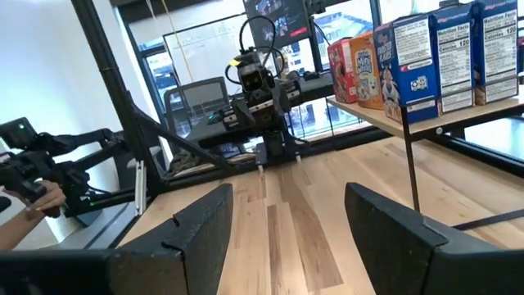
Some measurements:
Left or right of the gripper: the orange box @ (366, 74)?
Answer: Right
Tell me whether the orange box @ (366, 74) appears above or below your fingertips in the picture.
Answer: Above
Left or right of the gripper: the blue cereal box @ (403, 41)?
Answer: Right
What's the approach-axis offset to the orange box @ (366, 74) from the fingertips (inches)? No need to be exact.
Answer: 14 in
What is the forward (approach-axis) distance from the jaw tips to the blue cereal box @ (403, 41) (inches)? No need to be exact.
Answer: 9 in
